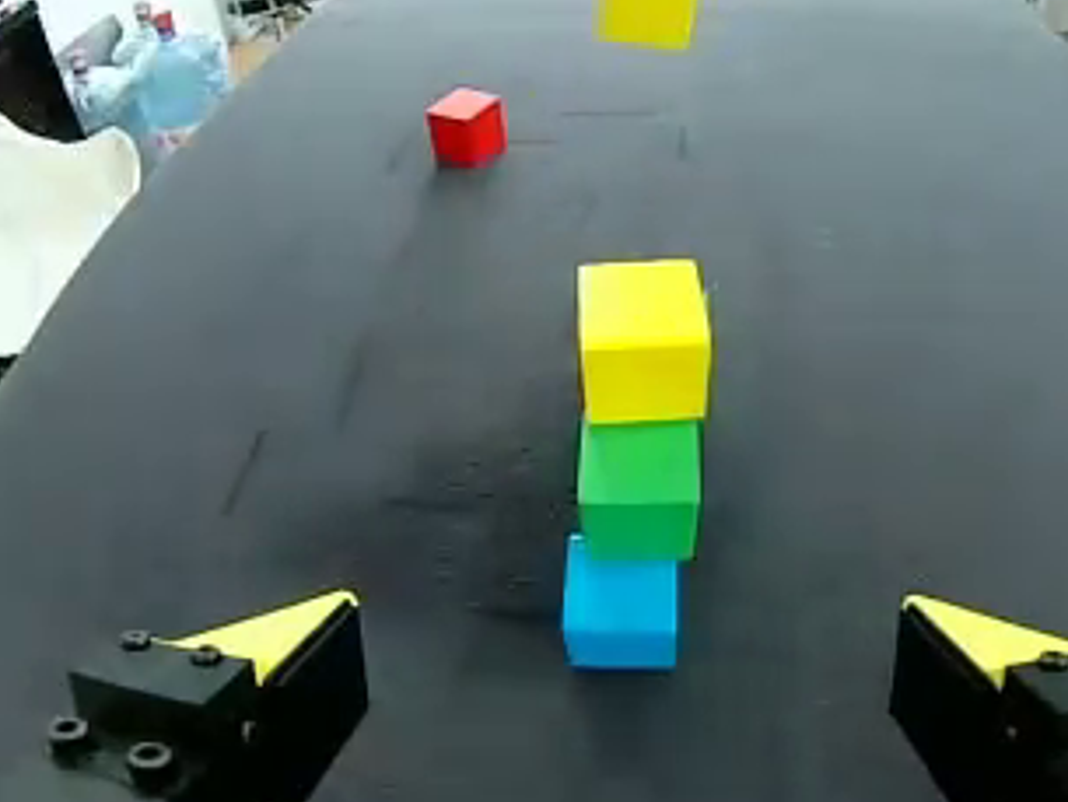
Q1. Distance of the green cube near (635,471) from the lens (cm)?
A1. 18.5 cm

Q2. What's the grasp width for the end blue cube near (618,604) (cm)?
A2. 3.0 cm

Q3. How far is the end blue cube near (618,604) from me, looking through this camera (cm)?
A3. 18.8 cm

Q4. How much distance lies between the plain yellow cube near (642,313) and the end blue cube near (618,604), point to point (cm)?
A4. 7.7 cm

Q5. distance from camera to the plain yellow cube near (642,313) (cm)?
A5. 18.2 cm

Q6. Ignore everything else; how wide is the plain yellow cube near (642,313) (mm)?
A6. 31 mm

